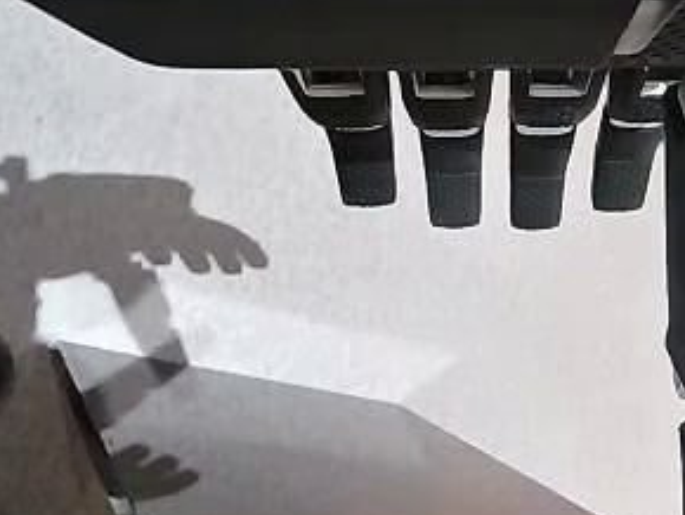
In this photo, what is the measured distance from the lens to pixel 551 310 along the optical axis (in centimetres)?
74.5

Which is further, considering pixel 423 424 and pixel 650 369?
pixel 650 369

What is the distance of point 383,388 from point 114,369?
9.26 inches

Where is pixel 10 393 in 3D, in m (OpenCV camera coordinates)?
(-0.207, 0.088, 0.544)

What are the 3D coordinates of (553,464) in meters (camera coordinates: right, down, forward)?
(0.208, 0.207, 0.731)

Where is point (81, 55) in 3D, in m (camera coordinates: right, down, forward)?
(-0.175, -0.139, 0.582)

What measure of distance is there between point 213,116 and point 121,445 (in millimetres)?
334

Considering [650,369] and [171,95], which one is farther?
[650,369]

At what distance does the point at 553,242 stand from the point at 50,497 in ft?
1.582

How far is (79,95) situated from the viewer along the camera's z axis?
579 millimetres

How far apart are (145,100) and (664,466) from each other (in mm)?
636

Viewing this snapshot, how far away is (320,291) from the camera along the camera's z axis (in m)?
0.644

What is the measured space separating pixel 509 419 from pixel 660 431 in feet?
0.705

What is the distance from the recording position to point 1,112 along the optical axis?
558 millimetres

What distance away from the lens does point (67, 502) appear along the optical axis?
1.813 ft

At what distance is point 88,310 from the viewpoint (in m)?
0.569

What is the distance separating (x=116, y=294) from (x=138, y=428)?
21.8 centimetres

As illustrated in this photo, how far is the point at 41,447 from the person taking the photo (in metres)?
0.549

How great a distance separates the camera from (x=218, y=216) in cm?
61.4

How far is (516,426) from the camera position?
0.716 meters
